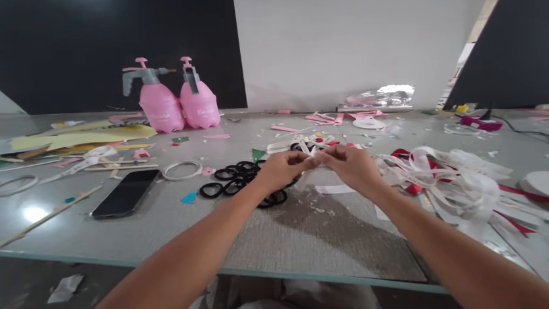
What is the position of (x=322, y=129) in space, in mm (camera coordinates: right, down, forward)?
(178, -123, 761)

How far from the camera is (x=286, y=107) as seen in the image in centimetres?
98.1

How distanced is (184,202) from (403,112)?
101.7 centimetres

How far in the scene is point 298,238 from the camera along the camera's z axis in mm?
326

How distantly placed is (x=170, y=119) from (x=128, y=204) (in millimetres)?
467

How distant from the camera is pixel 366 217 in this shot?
1.193ft

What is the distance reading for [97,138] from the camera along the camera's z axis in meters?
0.735

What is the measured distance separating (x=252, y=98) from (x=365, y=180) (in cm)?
81.2

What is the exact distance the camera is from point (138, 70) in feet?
2.099

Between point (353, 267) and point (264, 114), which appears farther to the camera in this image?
point (264, 114)

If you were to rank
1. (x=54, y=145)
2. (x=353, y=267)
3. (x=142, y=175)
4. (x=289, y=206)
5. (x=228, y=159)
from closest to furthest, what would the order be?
(x=353, y=267) → (x=289, y=206) → (x=142, y=175) → (x=228, y=159) → (x=54, y=145)

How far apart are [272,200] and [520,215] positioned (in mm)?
406

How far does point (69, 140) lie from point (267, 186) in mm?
837

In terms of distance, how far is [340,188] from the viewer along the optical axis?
1.463 feet

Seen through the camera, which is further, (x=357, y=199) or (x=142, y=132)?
(x=142, y=132)

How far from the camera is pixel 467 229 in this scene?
0.338 metres

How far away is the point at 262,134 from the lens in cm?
72.8

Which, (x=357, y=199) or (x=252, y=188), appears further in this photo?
(x=357, y=199)

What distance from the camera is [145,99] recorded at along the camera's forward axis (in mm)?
700

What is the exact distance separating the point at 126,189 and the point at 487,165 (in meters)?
0.765

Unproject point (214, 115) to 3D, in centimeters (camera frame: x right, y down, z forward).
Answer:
(-23.4, -20.3, 79.7)

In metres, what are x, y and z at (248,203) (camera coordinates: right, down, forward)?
(-0.039, 0.097, 0.313)

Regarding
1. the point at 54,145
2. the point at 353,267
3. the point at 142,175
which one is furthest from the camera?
the point at 54,145
